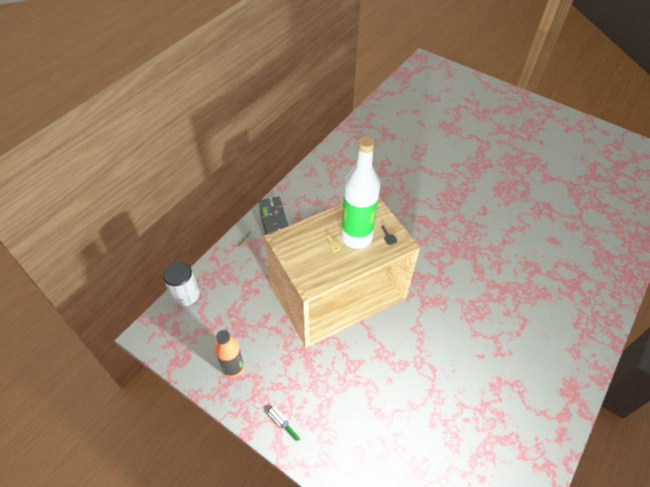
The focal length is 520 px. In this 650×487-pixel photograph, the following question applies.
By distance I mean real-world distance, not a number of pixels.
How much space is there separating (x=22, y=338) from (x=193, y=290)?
1.256 metres

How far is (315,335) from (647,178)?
1.226m

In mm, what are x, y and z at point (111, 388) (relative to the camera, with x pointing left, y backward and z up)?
(841, -2054, -572)

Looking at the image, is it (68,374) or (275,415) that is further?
(68,374)

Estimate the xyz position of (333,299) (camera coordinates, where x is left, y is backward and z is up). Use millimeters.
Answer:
(-23, -1405, -150)

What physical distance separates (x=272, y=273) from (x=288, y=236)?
14.1cm

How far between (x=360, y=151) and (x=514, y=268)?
0.710 metres

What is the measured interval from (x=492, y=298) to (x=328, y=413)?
552 millimetres

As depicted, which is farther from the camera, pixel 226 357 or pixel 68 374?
pixel 68 374

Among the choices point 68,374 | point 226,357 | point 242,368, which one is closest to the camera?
point 226,357

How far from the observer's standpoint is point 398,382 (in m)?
1.279

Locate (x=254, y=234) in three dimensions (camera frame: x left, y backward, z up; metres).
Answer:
(0.208, -1.544, 0.025)

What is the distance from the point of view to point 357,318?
4.499 feet

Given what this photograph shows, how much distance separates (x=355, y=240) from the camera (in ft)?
3.955

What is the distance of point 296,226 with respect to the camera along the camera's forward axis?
1266 millimetres

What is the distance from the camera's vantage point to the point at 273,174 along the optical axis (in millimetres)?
2244

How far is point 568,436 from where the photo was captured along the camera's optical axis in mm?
1208

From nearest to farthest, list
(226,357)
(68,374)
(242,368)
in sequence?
(226,357) → (242,368) → (68,374)

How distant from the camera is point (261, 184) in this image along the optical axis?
2.197 m

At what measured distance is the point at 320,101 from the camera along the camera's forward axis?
228.2cm

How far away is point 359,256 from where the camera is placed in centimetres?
121.4

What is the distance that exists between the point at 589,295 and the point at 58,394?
1.923m
